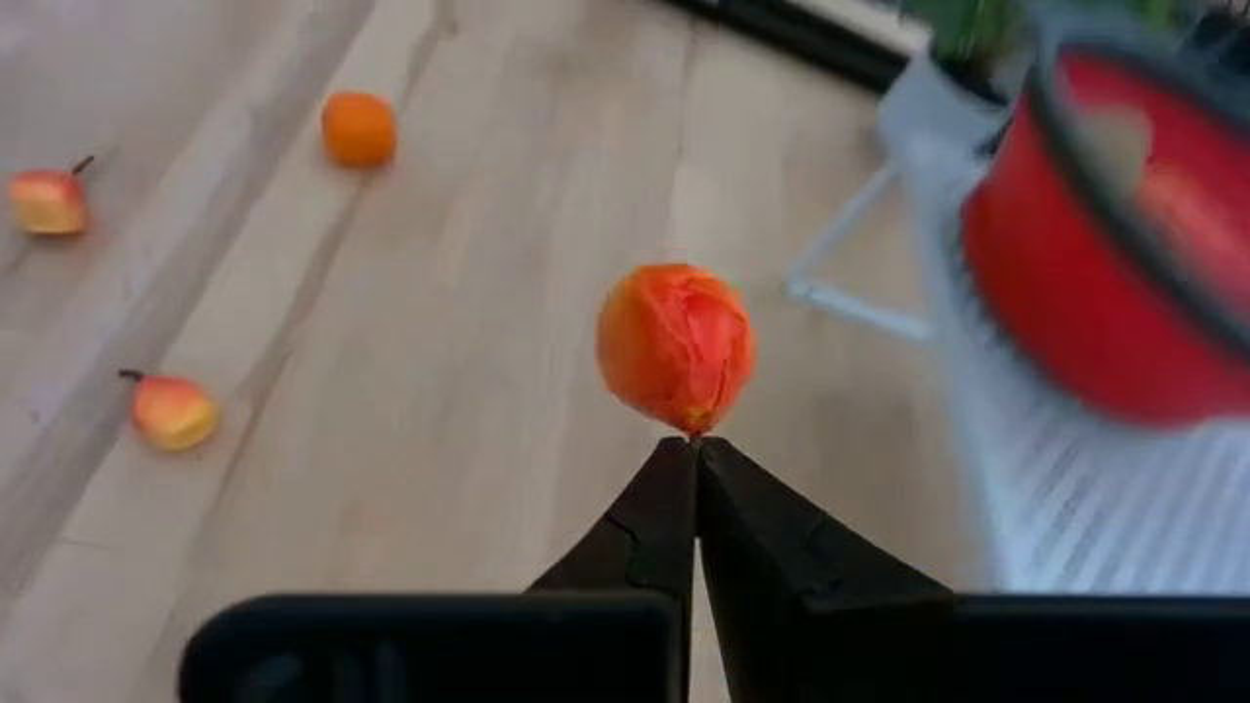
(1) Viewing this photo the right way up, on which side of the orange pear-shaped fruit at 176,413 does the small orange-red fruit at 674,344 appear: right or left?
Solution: right
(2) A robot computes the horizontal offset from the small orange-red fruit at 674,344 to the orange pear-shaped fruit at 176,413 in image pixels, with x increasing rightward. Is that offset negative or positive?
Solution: negative
